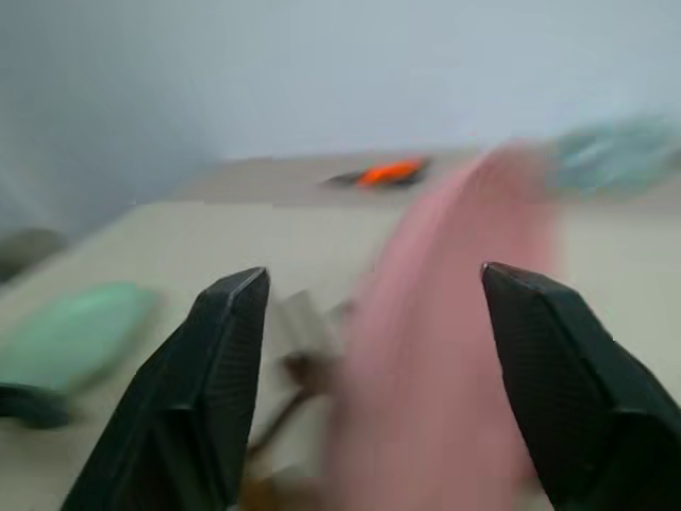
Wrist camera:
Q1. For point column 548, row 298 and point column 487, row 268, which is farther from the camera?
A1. point column 487, row 268

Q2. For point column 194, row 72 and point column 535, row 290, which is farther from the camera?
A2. point column 194, row 72

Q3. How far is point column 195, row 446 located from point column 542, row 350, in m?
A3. 0.059

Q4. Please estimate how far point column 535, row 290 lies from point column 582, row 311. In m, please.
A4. 0.008

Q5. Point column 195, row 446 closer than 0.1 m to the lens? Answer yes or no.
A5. Yes.

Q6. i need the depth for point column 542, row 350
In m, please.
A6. 0.072

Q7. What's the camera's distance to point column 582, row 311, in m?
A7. 0.071

